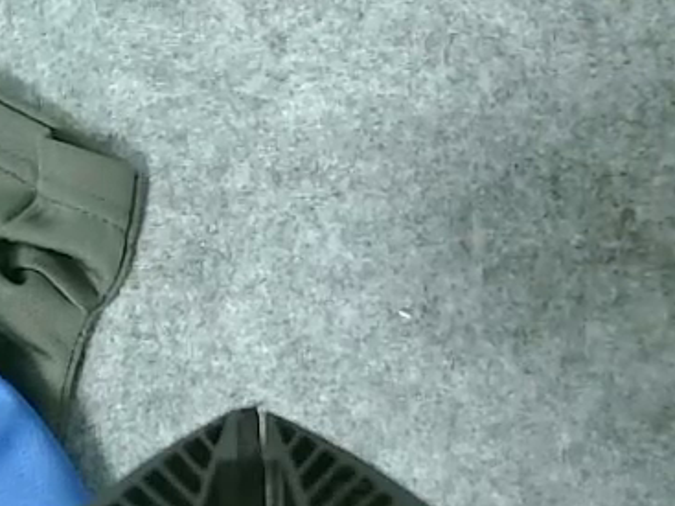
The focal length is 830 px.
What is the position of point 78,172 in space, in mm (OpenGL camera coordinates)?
(-70, 22, -223)

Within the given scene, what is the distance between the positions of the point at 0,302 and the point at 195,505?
0.433ft

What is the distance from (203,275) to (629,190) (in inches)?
4.53

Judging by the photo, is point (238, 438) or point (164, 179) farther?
point (164, 179)

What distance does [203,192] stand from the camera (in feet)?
0.759

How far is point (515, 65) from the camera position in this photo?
0.226 metres

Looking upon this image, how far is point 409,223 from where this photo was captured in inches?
8.82

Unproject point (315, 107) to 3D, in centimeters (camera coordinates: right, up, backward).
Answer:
(-0.6, 4.0, -23.1)

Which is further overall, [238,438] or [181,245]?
[181,245]

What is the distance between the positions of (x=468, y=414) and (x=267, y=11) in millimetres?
124

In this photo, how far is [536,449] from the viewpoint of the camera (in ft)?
0.702

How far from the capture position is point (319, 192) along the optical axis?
0.748 ft

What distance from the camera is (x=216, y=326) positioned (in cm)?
22.7

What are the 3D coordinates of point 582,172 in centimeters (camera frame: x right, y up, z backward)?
(6.4, 2.1, -22.0)

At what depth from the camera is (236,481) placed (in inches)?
4.51

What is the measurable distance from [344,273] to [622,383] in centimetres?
7.7

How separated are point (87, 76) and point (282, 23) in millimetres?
58

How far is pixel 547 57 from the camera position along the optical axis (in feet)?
0.739

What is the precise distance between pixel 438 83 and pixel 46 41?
114 mm

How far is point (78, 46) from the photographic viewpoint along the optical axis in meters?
0.241
